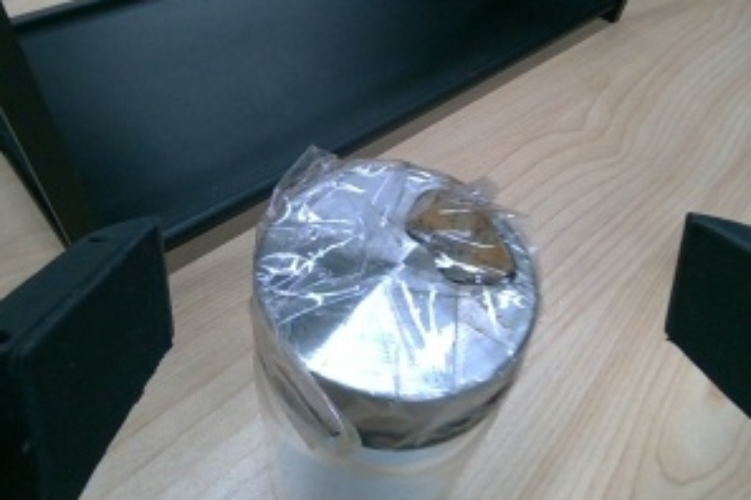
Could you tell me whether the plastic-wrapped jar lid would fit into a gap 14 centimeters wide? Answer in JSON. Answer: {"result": true}
